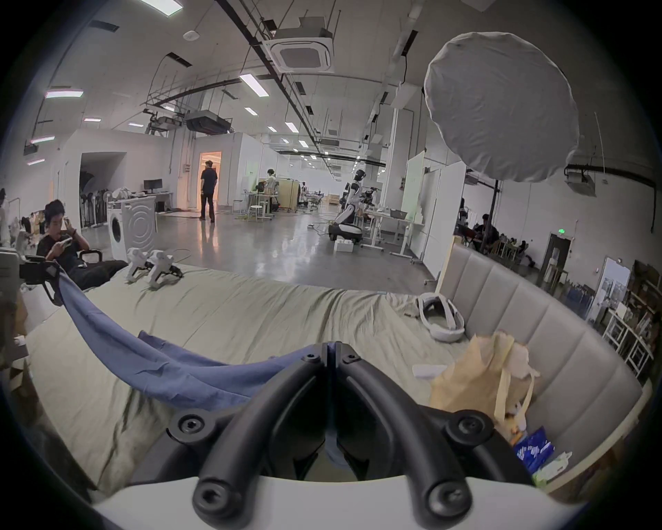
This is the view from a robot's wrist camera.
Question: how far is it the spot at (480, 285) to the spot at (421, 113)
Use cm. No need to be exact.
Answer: 637 cm

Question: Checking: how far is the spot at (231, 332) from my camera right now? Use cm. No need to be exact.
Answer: 60 cm

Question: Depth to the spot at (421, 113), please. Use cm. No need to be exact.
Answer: 439 cm

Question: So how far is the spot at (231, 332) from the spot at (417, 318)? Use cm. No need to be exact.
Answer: 78 cm

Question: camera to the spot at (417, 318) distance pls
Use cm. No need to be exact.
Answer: 84 cm

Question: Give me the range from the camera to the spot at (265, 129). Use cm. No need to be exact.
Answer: 615 cm

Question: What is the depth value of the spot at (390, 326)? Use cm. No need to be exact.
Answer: 76 cm

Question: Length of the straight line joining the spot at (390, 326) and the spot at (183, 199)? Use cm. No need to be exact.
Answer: 791 cm

